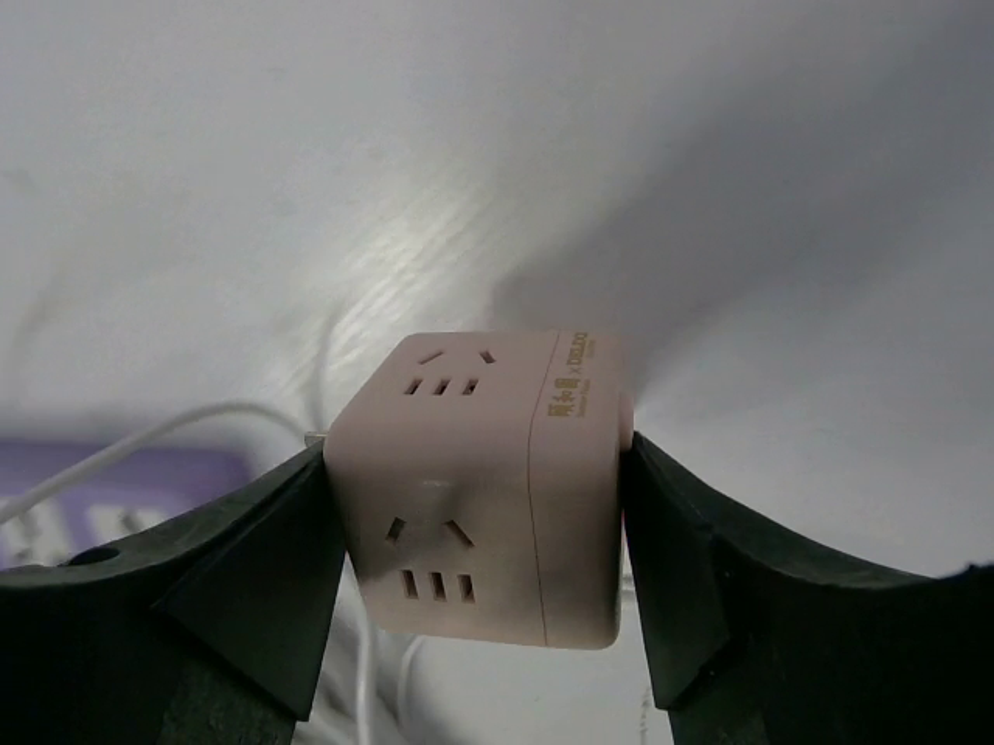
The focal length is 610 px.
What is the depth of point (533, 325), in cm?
19.5
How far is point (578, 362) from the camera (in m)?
0.13
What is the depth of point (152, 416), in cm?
24.1
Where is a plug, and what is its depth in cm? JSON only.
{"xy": [471, 457], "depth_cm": 11.1}
